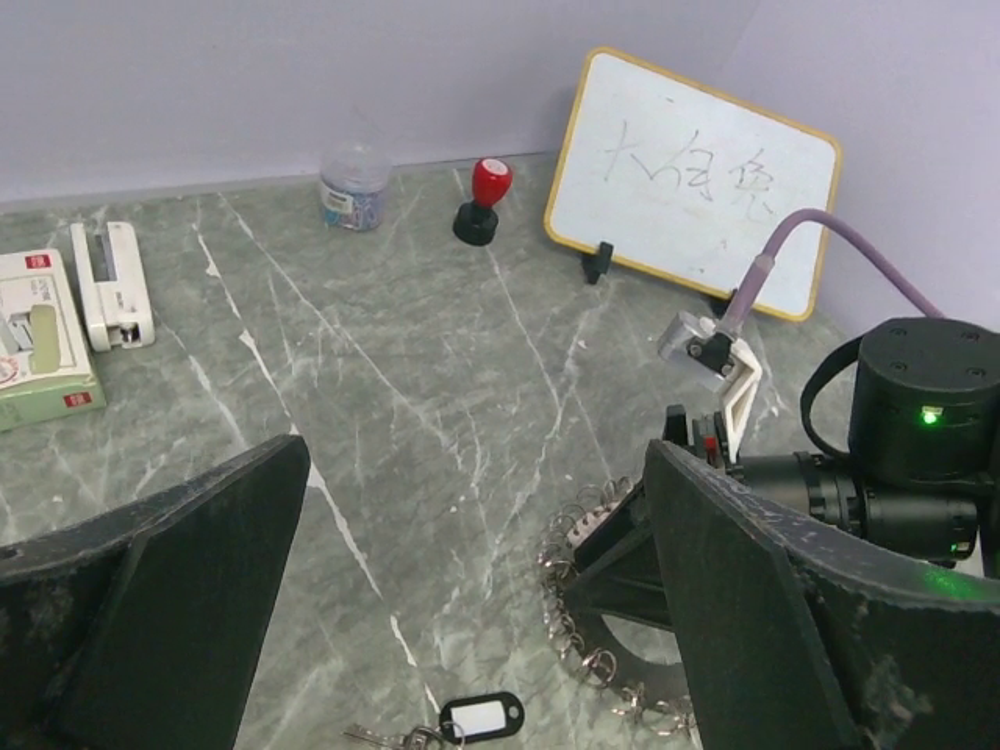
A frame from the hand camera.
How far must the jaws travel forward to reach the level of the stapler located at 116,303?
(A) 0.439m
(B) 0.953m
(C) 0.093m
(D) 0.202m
(D) 0.202m
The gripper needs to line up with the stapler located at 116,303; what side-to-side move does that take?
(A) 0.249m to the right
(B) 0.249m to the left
(B) 0.249m to the left
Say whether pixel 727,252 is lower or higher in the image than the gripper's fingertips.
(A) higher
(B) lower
(A) higher
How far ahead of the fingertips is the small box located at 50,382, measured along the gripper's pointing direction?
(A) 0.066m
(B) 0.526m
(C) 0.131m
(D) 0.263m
(C) 0.131m
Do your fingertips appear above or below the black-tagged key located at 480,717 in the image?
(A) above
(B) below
(A) above
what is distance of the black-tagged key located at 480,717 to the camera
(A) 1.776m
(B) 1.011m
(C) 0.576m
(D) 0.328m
(D) 0.328m
